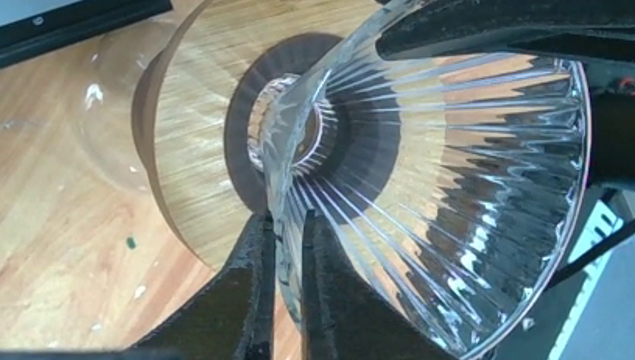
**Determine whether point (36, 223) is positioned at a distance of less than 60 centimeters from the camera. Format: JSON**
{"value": true}

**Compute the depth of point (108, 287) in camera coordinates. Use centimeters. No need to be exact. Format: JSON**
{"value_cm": 33}

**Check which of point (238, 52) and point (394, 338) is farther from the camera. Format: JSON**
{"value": "point (238, 52)"}

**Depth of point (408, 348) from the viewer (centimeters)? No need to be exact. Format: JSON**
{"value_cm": 8}

